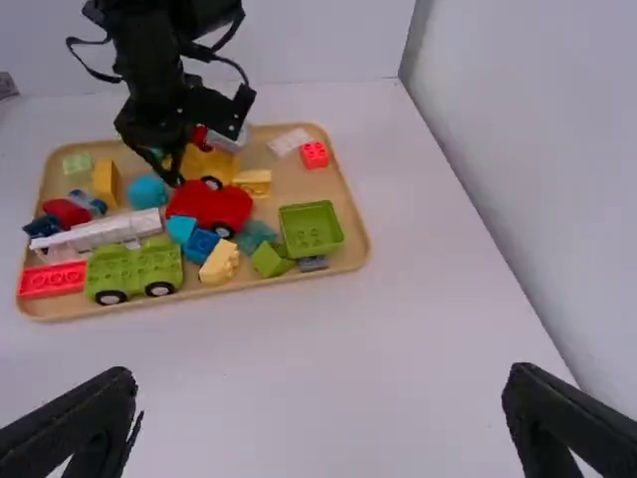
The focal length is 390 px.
If the arm is centered on the red block at (58, 279) and needs to be centered on the green block at (269, 263), does it move left or right in the camera view?
A) right B) left
Answer:
A
In which direction, leftward or rightward from the camera, would a sideways sweep of the green block at (269, 263) bring it into contact with the red block at (58, 279)?
A) leftward B) rightward
Answer:
A
Looking through the wrist camera, on which side of the gripper would you find the yellow block at (220, 268): right or left?
A) left B) right
Answer:
A
